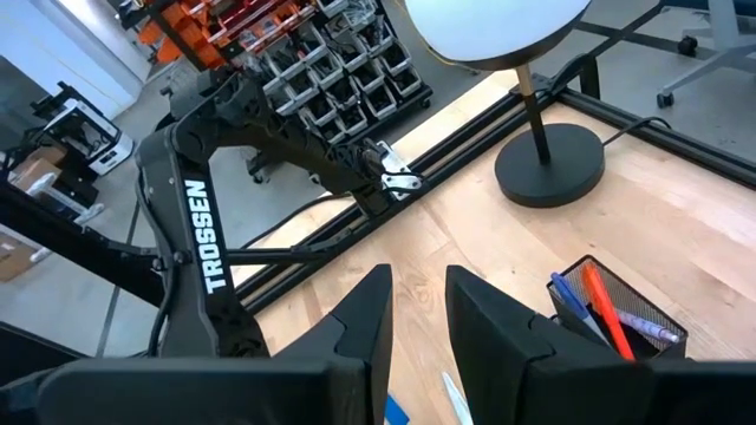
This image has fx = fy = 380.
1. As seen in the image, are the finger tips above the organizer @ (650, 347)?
Yes.
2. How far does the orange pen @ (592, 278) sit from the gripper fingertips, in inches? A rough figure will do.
About 13 inches.
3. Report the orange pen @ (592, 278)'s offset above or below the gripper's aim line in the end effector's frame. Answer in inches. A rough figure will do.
It's 5 inches down in the gripper's frame.
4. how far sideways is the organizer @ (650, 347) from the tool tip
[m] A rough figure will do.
Probably 0.23 metres right.
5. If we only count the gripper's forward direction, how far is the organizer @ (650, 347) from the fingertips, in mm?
That'd be 177 millimetres.
